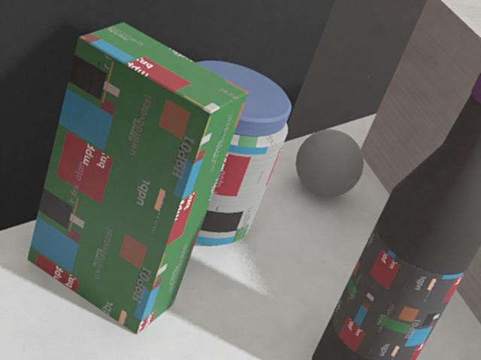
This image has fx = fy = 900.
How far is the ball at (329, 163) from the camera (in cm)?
75.4
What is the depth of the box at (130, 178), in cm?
54.9
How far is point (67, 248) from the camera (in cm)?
57.0
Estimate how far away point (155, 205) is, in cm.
52.1
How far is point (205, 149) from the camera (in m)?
0.50
